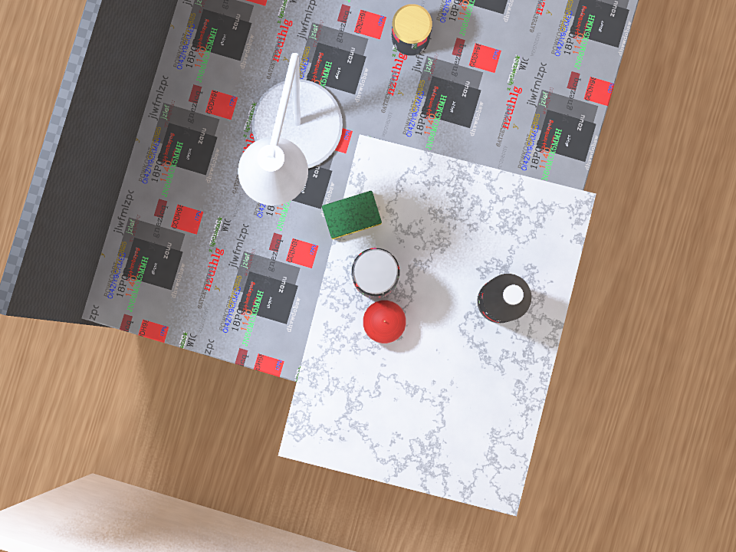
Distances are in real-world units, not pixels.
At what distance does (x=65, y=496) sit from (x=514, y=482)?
88.3cm

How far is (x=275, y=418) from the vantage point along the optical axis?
3.790 m

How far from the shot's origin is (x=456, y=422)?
116.14 inches

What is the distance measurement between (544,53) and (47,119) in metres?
1.316

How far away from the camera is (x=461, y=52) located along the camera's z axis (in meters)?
2.981

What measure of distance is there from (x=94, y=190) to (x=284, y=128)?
379 millimetres

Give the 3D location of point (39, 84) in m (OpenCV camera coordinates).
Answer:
(-0.725, -0.422, 3.827)

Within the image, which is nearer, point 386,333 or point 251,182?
point 251,182

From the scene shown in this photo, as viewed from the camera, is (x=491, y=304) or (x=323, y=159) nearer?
(x=491, y=304)

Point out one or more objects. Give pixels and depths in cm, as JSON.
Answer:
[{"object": "can", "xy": [411, 29], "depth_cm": 286.0}, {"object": "jar", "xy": [375, 273], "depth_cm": 281.4}]

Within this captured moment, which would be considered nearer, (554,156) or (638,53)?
(554,156)

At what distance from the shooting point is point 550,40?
2.982 m

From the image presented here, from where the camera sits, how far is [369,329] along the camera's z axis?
290.2 centimetres

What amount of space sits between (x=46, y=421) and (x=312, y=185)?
3.691ft

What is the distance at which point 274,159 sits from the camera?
8.345ft

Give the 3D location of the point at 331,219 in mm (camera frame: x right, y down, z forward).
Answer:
(-62, -95, 2936)

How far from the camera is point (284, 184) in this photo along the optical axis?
2581 mm

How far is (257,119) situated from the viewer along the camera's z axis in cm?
295.9
